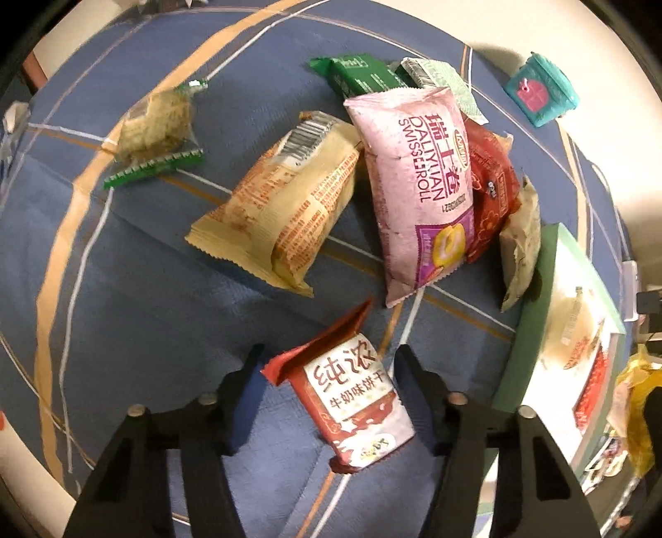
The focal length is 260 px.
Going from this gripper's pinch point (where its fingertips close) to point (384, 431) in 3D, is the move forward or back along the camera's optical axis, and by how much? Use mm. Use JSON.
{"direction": "back", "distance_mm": 40}

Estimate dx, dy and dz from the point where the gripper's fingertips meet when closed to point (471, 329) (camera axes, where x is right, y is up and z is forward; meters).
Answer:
(0.086, 0.007, 0.004)

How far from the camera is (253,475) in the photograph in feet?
0.345

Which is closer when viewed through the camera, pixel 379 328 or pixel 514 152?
pixel 379 328

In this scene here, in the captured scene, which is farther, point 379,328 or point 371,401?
point 379,328

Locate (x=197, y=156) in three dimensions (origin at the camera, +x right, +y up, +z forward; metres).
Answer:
(-0.073, 0.070, 0.114)

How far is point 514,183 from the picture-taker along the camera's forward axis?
105mm

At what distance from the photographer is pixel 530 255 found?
0.367ft

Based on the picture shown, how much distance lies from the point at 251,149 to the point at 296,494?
0.648 feet

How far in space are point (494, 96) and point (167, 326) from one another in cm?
34.4

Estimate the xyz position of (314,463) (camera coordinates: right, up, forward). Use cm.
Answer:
(-0.8, -9.6, 11.2)

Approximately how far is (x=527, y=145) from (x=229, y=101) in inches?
10.50

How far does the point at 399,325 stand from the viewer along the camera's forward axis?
0.417 feet

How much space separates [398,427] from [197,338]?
101mm

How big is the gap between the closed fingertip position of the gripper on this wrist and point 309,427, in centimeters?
4.2

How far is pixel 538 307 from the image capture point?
0.120m

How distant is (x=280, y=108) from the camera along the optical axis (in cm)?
12.9

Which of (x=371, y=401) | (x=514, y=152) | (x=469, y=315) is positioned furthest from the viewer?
(x=514, y=152)

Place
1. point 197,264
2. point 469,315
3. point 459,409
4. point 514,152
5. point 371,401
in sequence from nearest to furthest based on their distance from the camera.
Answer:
1. point 459,409
2. point 371,401
3. point 197,264
4. point 469,315
5. point 514,152

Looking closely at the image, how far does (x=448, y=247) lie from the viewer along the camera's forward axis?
0.104 metres

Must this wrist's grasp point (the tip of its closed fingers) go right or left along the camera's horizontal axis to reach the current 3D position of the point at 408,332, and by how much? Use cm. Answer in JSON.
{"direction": "right", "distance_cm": 4.2}

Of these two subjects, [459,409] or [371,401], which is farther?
[371,401]

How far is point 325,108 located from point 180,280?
13.3cm

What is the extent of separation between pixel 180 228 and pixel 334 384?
10.6 centimetres

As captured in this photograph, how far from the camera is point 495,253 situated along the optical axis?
0.468ft

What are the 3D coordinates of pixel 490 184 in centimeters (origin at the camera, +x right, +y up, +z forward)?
(8.1, 5.0, 10.3)

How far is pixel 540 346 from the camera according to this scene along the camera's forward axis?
0.353 feet
